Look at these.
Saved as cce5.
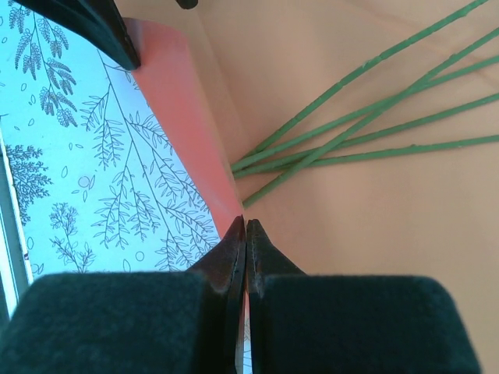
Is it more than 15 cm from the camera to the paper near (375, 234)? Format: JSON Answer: {"result": true}
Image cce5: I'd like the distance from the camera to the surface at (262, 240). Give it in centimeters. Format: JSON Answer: {"result_cm": 11.1}
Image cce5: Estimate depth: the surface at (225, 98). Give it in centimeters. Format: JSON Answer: {"result_cm": 22.0}
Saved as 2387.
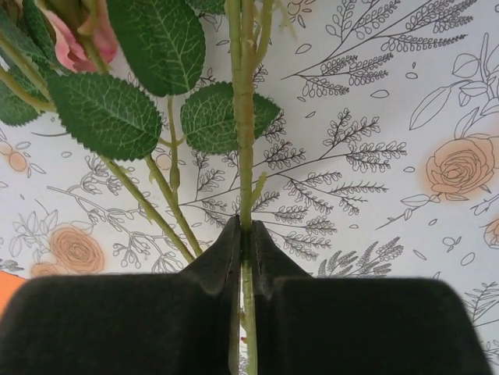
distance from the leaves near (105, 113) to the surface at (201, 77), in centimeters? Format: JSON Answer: {"result_cm": 4.8}
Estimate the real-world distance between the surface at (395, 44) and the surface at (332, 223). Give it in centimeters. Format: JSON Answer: {"result_cm": 8.5}
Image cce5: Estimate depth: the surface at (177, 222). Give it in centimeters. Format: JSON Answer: {"result_cm": 21.0}
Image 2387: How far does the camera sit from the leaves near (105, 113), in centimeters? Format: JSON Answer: {"result_cm": 10.8}
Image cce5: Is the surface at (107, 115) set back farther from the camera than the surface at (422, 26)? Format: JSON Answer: {"result": false}
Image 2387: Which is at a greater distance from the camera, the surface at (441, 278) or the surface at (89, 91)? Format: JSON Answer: {"result": "surface at (441, 278)"}
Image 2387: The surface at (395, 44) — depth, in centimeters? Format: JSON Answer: {"result_cm": 11.9}
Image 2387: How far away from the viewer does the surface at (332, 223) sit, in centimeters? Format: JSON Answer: {"result_cm": 15.6}
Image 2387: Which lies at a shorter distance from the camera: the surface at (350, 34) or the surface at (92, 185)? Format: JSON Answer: {"result": "surface at (350, 34)"}
